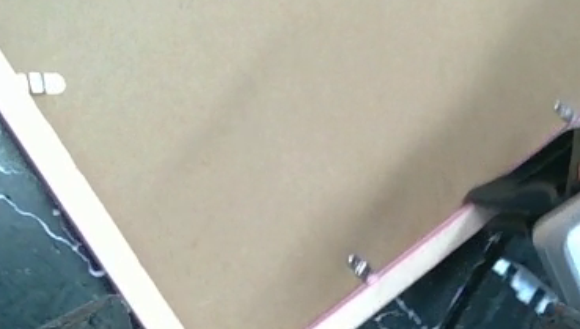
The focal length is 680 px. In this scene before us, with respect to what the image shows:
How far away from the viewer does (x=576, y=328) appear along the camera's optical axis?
0.400 feet

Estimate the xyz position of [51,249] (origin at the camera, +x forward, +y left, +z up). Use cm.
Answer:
(34.5, 11.8, -4.3)

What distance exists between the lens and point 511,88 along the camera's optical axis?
458mm

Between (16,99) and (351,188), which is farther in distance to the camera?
(351,188)

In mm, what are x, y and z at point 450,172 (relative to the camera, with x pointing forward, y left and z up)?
(432, -103, -5)

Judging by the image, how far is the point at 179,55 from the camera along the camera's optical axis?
37.6 centimetres

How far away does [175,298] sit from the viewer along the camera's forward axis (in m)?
0.36

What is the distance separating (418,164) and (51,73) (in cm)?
21.6

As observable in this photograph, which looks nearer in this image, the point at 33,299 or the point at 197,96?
the point at 33,299

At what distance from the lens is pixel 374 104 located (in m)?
0.42

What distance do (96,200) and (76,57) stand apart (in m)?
0.07

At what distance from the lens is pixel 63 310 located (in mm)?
343

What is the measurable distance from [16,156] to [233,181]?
0.11 meters

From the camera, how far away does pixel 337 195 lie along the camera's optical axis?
0.40 metres

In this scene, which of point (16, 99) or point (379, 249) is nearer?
point (16, 99)

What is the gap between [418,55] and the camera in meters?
0.43

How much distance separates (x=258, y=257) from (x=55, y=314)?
10.8 centimetres

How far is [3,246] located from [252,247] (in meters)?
0.12

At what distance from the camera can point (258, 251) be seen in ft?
1.24

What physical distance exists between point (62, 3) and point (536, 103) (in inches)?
12.04

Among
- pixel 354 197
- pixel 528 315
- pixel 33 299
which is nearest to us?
pixel 33 299

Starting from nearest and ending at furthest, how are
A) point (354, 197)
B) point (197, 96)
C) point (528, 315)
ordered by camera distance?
point (197, 96) → point (354, 197) → point (528, 315)

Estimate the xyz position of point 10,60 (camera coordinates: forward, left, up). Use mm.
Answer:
(343, 134, 49)
